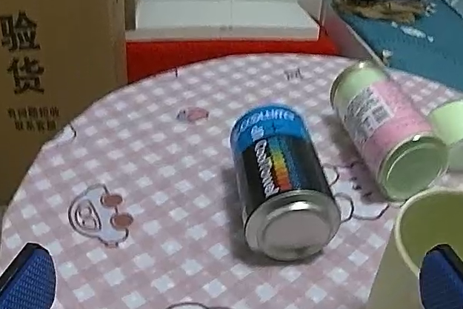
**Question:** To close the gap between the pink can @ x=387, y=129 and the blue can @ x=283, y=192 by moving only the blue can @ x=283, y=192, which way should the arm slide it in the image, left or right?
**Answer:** Right

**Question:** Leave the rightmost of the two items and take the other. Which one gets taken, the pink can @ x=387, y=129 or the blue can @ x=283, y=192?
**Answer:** The blue can

